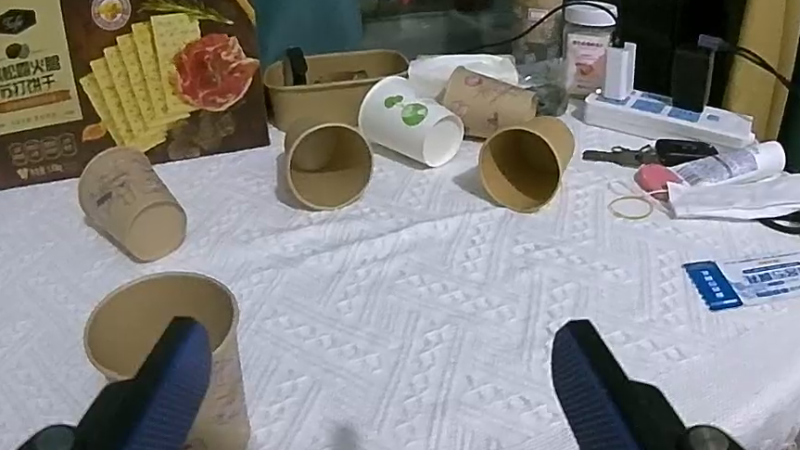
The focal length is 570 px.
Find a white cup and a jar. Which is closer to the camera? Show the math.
White cup: at (397, 119), depth ≈ 52.7 cm
Jar: at (588, 27), depth ≈ 63.5 cm
Depths: 52.7 < 63.5
Closer: white cup
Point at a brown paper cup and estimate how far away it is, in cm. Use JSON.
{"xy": [124, 199], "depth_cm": 40.6}
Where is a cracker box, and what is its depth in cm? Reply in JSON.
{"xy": [103, 35], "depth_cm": 51.1}
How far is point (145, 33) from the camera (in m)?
0.52
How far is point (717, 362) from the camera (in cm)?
28.6
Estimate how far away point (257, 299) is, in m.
0.38
